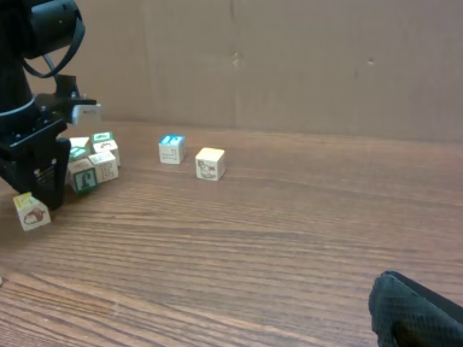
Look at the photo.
Would taping a card over the right half of the image leave the spoon-marked cube at pixel (x=34, y=213) mostly uncovered?
[a] no [b] yes
Answer: b
To make the small cube at pixel (x=210, y=158)'s bounding box enclose the spoon-marked cube at pixel (x=34, y=213) as well, do you extend it on the right or left side?
[a] left [b] right
Answer: a
